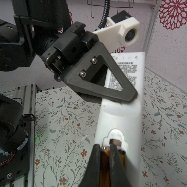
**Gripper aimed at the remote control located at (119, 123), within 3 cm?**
yes

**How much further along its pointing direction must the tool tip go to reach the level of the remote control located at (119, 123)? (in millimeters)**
I'd say 21 mm.

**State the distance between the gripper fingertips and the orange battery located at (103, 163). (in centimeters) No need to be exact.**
I estimate 1 cm.

